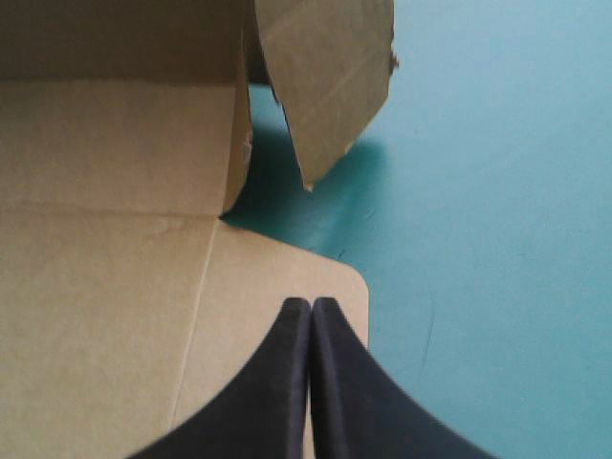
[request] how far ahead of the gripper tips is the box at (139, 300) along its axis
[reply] 0.127 meters
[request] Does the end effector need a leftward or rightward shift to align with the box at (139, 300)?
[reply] left
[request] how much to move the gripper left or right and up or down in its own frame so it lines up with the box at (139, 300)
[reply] left by 0.095 meters and down by 0.070 meters
